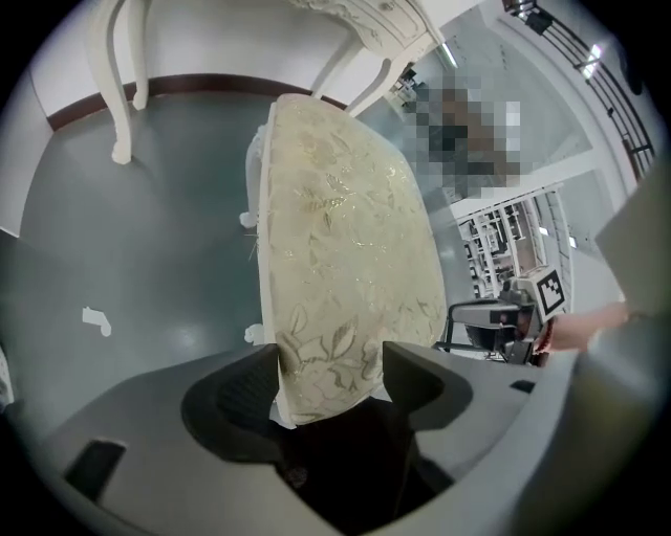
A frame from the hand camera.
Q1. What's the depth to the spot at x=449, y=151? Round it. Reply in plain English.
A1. Depth: 1.9 metres.

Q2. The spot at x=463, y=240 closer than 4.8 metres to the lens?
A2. yes

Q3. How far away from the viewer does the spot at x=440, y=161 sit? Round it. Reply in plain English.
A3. Around 2.1 metres.

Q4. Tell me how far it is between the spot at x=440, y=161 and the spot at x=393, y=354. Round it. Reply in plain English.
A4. I get 3.3 metres.

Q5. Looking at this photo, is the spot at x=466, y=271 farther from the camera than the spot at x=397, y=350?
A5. yes

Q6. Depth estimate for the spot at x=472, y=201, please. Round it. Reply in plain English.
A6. Depth: 1.6 metres.

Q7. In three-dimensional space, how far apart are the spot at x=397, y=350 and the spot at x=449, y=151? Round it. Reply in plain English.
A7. About 3.3 metres, straight-line.

